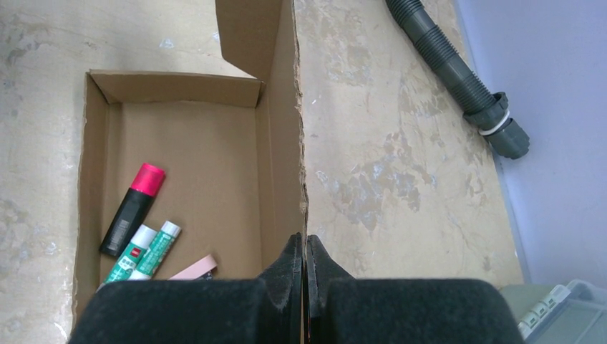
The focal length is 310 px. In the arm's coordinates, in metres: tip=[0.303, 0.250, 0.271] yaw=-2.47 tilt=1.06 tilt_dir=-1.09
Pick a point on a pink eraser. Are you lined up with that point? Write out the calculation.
Pink eraser: pixel (193, 269)
Where the gripper would land if lowered vertically: (242, 238)
Offset right in the picture ≈ -0.054 m
Offset up in the picture ≈ -0.034 m
Picture right, in the arm's axes = (cos(yaw), sin(yaw)) = (cos(-2.47), sin(-2.47)) = (-0.783, -0.622)
Picture up, in the arm's axes = (-sin(yaw), cos(yaw)) = (0.622, -0.783)
Move = offset right * picture right + offset up * picture up = -0.054 * (-0.783, -0.622) + (-0.034) * (0.622, -0.783) = (0.021, 0.060) m
Target = tip + move = (0.303, 0.250) + (0.021, 0.060) = (0.324, 0.310) m
Distance to move = sqrt(0.021^2 + 0.060^2) = 0.064 m
Lined up (within 0.02 m)? 0.064 >= 0.02, so no
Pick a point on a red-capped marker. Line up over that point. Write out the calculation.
Red-capped marker: pixel (132, 207)
Where the gripper would land if lowered vertically: (242, 238)
Offset right in the picture ≈ -0.120 m
Offset up in the picture ≈ 0.032 m
Picture right, in the arm's axes = (cos(yaw), sin(yaw)) = (cos(-2.47), sin(-2.47)) = (-0.783, -0.622)
Picture up, in the arm's axes = (-sin(yaw), cos(yaw)) = (0.622, -0.783)
Move = offset right * picture right + offset up * picture up = -0.120 * (-0.783, -0.622) + 0.032 * (0.622, -0.783) = (0.114, 0.050) m
Target = tip + move = (0.303, 0.250) + (0.114, 0.050) = (0.417, 0.300) m
Distance to move = sqrt(0.114^2 + 0.050^2) = 0.124 m
Lined up before the move (within 0.02 m)? 0.124 >= 0.02, so no
